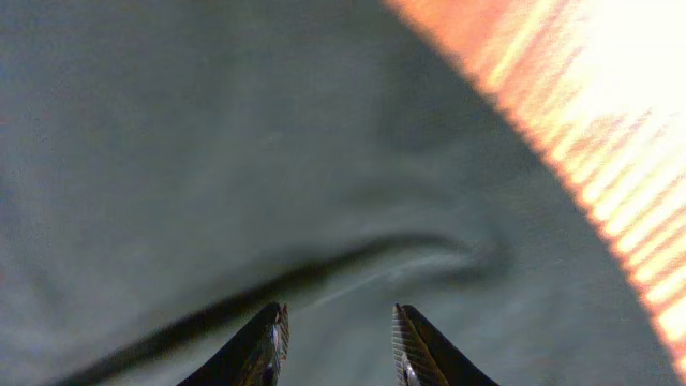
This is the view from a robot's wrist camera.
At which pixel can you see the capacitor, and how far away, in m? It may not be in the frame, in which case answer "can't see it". can't see it
